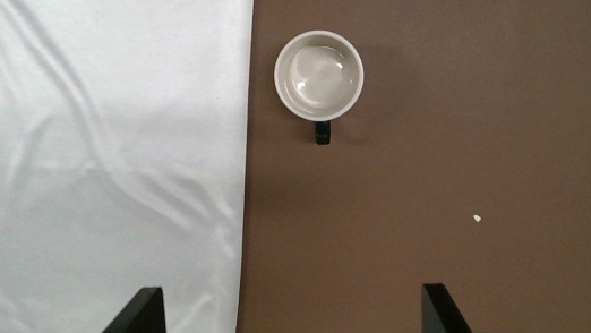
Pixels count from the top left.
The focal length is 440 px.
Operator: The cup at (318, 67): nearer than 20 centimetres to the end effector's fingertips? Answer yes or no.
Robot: No.
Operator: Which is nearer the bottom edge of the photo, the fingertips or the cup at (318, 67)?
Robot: The fingertips.
